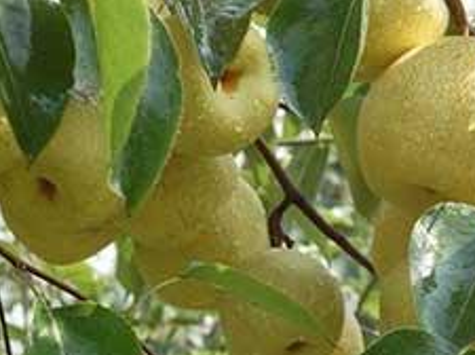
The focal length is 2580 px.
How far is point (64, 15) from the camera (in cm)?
101.1
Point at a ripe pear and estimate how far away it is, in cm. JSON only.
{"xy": [457, 127], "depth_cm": 113.6}
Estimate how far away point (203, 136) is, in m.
1.153
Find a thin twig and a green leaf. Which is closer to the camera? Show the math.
Thin twig: pixel (309, 208), depth: about 136.0 cm
Green leaf: pixel (150, 123), depth: about 101.7 cm
Comparison: 101.7 < 136.0
Answer: green leaf
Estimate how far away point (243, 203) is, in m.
1.268
